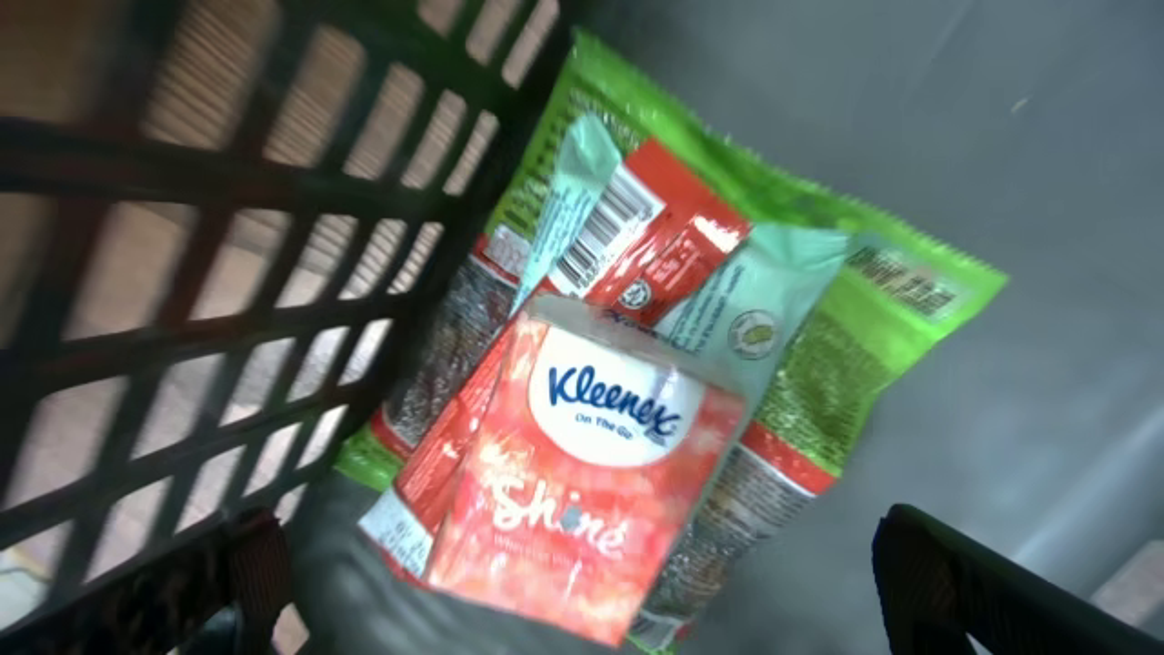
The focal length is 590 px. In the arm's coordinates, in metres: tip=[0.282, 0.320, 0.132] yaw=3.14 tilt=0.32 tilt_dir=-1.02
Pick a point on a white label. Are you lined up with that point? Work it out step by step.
White label: pixel (612, 403)
Going straight down, the gripper lands at: (606, 455)
Error right in the picture: about 0.002 m
Error up in the picture: about 0.012 m
Picture right, in the arm's axes = (cos(yaw), sin(yaw)) = (cos(3.14), sin(3.14)) = (-1.000, 0.002)
Picture up, in the arm's axes = (-sin(yaw), cos(yaw)) = (-0.002, -1.000)
Move = error right * picture right + error up * picture up = 0.002 * (-1.000, 0.002) + 0.012 * (-0.002, -1.000) = (-0.002, -0.012) m
Target = tip + move = (0.282, 0.320) + (-0.002, -0.012) = (0.280, 0.308) m
Distance to move = sqrt((-0.002)^2 + (-0.012)^2) = 0.012 m
Lined up (within 0.02 m)? 0.012 < 0.02, so yes
